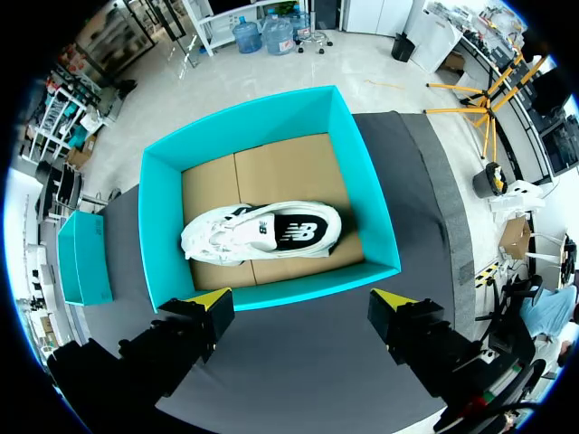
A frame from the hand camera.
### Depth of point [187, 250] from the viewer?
11.6 in.

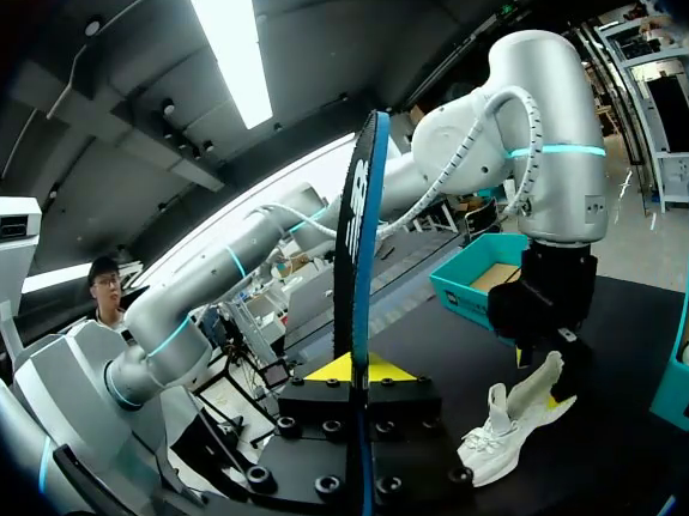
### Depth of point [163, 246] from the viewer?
171.3 in.

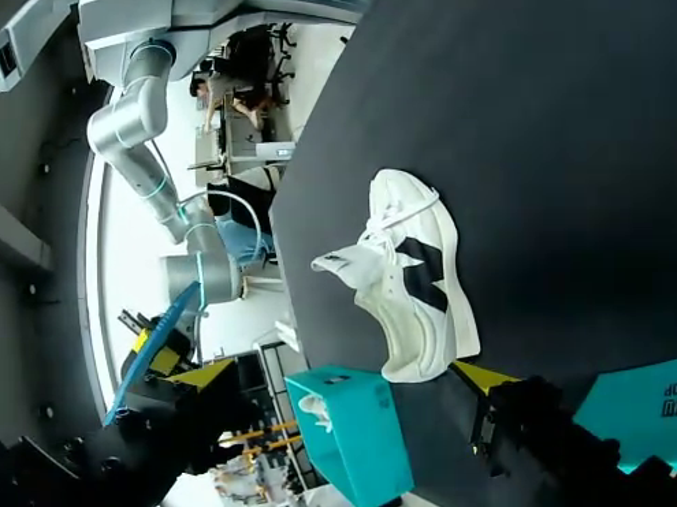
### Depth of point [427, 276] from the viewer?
12.8 in.

